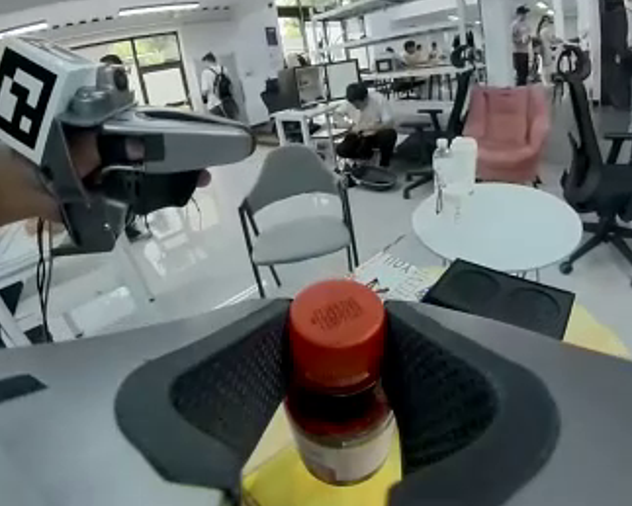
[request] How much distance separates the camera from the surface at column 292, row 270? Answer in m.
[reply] about 2.04 m
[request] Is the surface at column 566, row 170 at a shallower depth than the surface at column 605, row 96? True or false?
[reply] true
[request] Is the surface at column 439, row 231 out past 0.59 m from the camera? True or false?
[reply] true
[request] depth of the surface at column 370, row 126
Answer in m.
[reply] about 2.63 m
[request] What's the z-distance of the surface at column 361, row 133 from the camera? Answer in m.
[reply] about 2.73 m
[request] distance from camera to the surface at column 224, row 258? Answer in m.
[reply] about 2.39 m
